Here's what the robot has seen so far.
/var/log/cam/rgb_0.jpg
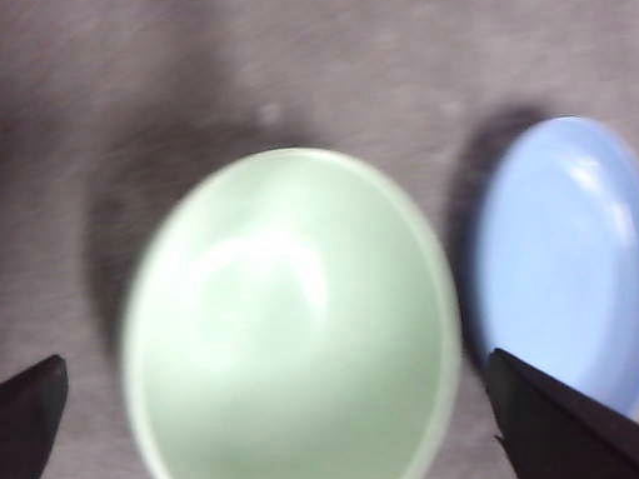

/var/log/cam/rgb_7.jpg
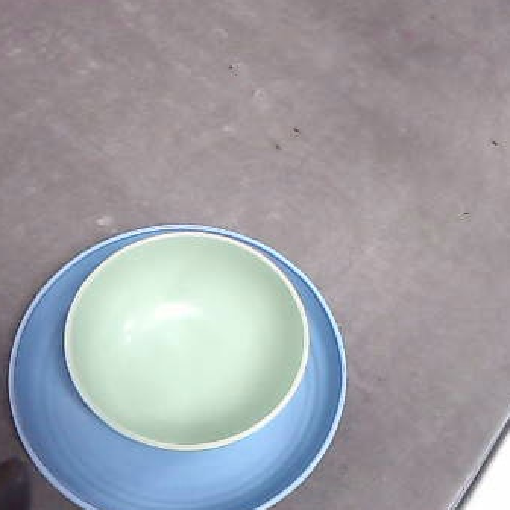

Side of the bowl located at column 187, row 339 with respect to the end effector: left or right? To reach the bowl located at column 187, row 339, the hand has to go left.
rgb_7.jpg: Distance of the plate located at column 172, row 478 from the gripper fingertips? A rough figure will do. The straight-line distance between the gripper tips and the plate located at column 172, row 478 is 29 centimeters.
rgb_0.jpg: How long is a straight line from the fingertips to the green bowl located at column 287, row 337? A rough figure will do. The Euclidean distance from the gripper fingertips to the green bowl located at column 287, row 337 is 13 centimeters.
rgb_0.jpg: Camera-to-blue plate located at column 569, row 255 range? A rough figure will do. Seen from the camera, the blue plate located at column 569, row 255 lies at a depth of 37 centimeters.
